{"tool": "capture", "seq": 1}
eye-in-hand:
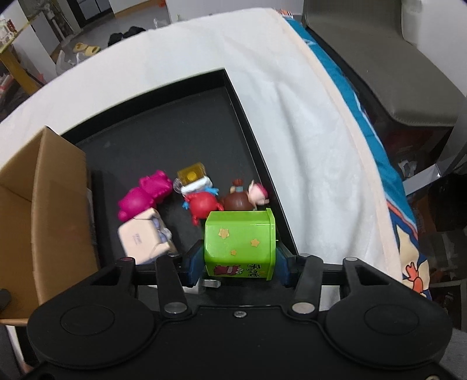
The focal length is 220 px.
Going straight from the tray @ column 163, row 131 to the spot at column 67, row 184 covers 138 millimetres.
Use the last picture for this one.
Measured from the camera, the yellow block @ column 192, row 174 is 212 millimetres away.
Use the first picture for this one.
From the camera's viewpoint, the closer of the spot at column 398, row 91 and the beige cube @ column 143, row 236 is the beige cube @ column 143, row 236.
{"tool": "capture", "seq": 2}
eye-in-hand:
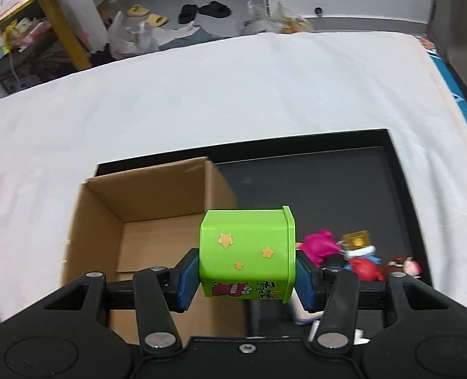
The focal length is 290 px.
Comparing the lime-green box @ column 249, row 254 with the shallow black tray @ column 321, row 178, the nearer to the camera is the lime-green box.
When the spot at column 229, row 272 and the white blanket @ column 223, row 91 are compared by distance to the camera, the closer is the spot at column 229, row 272.
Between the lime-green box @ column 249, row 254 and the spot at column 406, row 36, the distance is 619 millimetres.
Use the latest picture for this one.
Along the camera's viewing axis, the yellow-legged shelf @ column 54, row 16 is 942 millimetres out.
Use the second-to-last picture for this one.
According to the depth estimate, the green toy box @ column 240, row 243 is 125 millimetres from the camera.
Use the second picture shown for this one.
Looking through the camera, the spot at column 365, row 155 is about 353 millimetres away.
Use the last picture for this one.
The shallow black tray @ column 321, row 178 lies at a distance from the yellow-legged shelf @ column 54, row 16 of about 1306 millimetres.
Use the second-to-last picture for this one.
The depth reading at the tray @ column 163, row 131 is 260 millimetres.
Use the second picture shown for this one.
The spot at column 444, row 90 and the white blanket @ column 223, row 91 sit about 391 millimetres from each other.
